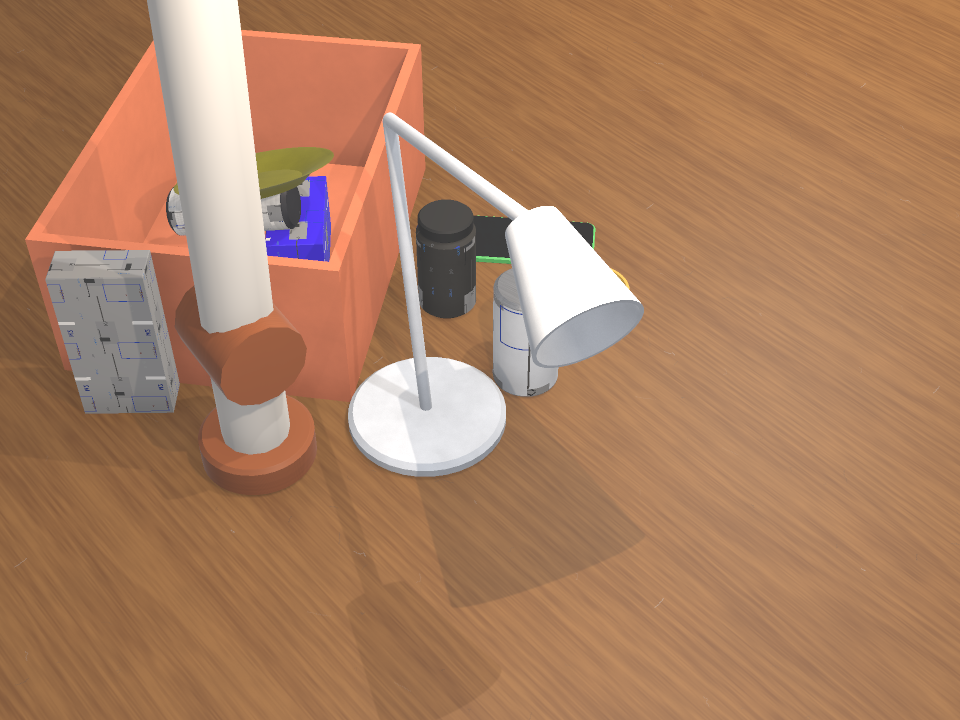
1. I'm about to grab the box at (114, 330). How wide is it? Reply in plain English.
For the box at (114, 330), the width is 0.09 m.
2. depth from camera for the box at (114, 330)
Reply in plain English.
The box at (114, 330) lies at roughly 1.24 m from the camera.
